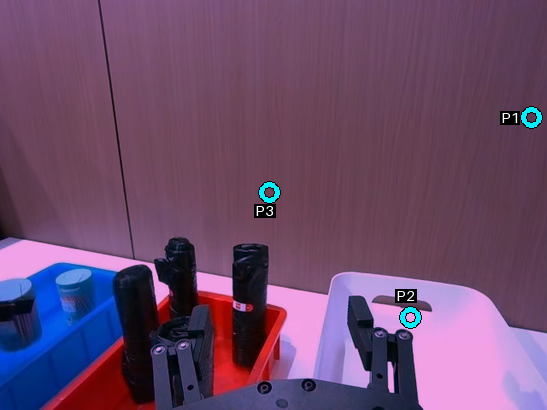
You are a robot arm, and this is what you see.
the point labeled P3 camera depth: 601 mm.
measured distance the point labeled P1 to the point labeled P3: 395 mm.
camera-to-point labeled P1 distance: 444 mm.
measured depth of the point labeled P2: 464 mm.
